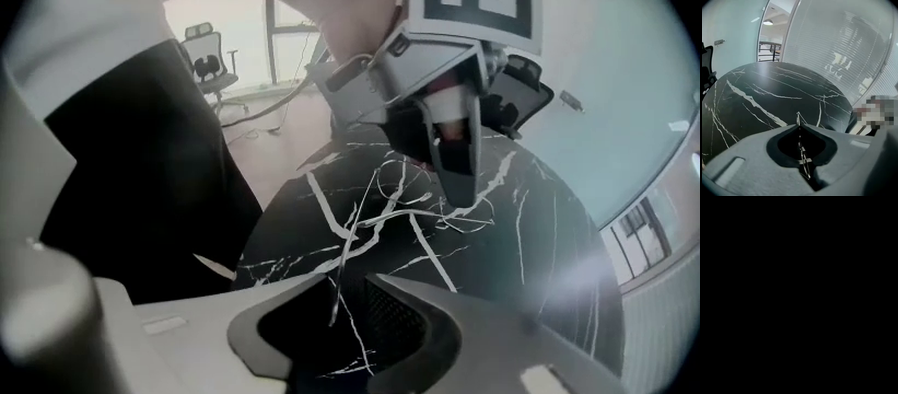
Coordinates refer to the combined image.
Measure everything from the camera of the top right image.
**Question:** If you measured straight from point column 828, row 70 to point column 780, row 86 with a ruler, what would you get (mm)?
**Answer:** 533 mm

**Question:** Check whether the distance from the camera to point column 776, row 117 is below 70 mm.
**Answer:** No

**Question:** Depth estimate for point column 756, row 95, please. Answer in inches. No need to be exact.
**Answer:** 7 in

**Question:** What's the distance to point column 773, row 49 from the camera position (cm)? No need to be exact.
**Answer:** 157 cm

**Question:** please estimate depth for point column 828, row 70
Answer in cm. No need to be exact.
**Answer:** 53 cm

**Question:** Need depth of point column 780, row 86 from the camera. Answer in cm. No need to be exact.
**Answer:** 23 cm

